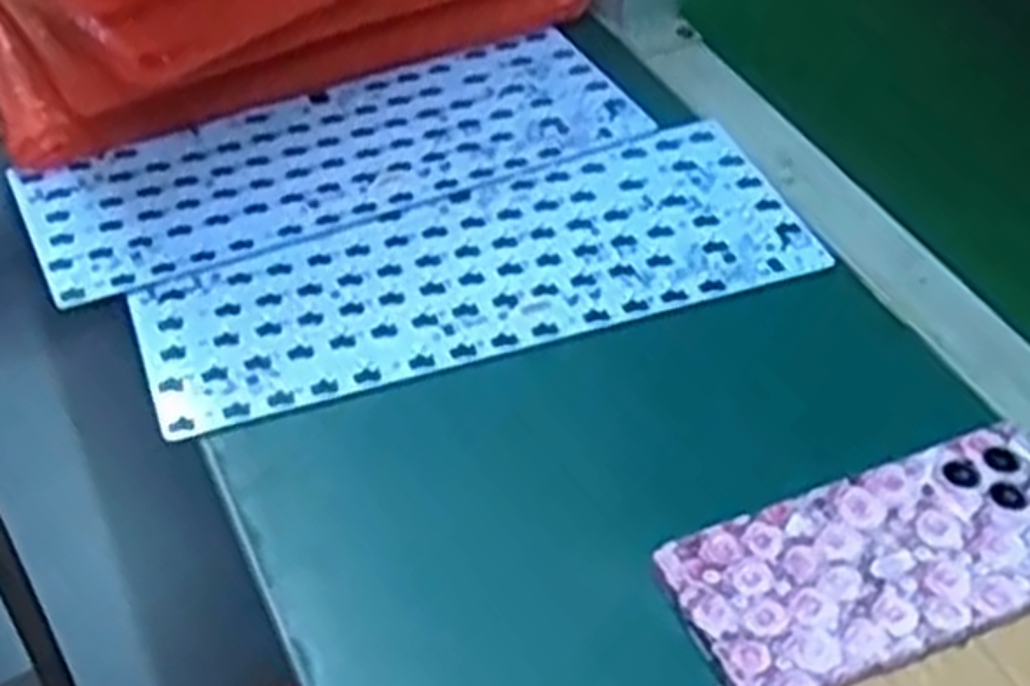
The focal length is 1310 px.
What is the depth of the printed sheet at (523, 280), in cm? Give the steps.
Edge pixels: (141, 362), (774, 194)
True span ≈ 30.3 cm
Span in the image = sqrt((774 - 141)^2 + (362 - 194)^2) = 655 px
Depth = focal length * true span / span in the image = 1310 * 30.3 / 655 = 60.6 cm
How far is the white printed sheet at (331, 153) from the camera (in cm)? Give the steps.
Edge pixels: (31, 241), (607, 76)
True span ≈ 30.5 cm
Span in the image = sqrt((607 - 31)^2 + (241 - 76)^2) = 599 px
Depth = focal length * true span / span in the image = 1310 * 30.5 / 599 = 66.7 cm
